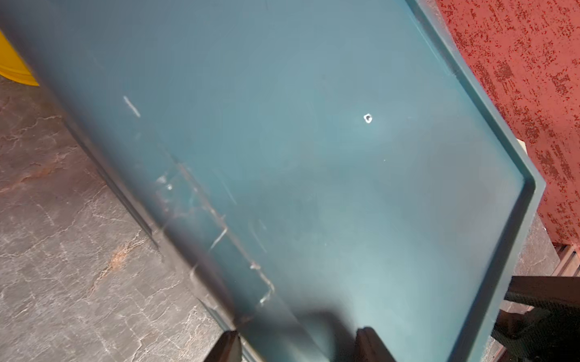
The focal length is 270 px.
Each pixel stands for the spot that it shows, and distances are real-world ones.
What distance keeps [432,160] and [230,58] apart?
11.4 centimetres

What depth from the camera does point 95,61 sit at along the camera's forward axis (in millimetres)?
82

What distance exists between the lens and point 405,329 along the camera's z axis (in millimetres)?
110

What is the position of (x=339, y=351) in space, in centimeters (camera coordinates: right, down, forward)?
(1.8, 5.7, 9.5)

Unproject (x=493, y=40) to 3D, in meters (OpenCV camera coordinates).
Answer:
(0.453, -0.292, 0.598)

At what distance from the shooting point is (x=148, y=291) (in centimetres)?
26.3

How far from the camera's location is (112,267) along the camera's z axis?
257mm

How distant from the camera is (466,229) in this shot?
0.144 metres

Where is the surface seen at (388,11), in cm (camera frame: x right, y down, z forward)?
(6.0, -9.7, 16.7)

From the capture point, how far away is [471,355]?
114mm

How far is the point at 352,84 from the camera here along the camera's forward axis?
13.6cm

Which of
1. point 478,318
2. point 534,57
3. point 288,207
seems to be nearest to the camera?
point 288,207

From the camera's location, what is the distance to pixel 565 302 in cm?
14.6

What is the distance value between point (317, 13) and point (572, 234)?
78.7 centimetres

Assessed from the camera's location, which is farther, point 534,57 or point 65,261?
point 534,57

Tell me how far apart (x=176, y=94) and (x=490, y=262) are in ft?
0.563

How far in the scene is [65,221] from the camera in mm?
253

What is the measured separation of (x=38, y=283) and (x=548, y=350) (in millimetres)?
384

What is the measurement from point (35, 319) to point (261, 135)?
0.864ft

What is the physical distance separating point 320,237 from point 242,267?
0.116 ft

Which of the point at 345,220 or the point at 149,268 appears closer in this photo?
the point at 345,220

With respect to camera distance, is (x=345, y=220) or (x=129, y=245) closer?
(x=345, y=220)

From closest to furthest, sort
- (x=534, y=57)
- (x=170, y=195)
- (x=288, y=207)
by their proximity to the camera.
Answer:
1. (x=170, y=195)
2. (x=288, y=207)
3. (x=534, y=57)
